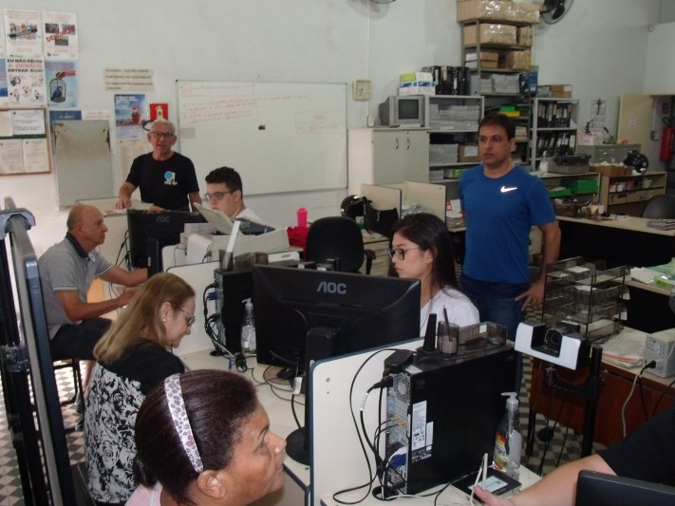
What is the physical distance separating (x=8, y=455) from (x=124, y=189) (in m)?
2.12

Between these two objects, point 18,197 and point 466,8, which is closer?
point 18,197

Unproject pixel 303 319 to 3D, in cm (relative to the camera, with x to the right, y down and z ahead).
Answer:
(-11, 21, 195)

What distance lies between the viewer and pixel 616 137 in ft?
29.4

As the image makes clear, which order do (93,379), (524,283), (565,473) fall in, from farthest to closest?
1. (524,283)
2. (93,379)
3. (565,473)

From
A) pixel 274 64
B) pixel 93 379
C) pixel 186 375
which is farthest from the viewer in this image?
pixel 274 64

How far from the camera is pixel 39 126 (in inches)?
199

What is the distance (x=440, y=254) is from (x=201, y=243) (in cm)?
118

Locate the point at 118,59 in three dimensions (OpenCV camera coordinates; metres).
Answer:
(-1.91, -1.68, 5.29)

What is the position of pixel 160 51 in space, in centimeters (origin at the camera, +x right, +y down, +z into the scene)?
(-159, -181, 548)

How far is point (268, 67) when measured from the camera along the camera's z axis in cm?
604

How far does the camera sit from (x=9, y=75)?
489 cm

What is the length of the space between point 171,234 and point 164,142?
160 centimetres

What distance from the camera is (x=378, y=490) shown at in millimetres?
1626

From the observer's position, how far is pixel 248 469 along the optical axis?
1.17 metres

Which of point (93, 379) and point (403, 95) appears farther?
point (403, 95)

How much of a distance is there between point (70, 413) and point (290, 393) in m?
1.91

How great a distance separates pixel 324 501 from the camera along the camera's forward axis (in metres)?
1.60

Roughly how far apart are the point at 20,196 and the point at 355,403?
449 cm

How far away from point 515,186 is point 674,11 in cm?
826

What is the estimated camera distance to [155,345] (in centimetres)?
191

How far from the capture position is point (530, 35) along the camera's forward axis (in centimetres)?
737

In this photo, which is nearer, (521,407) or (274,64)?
(521,407)
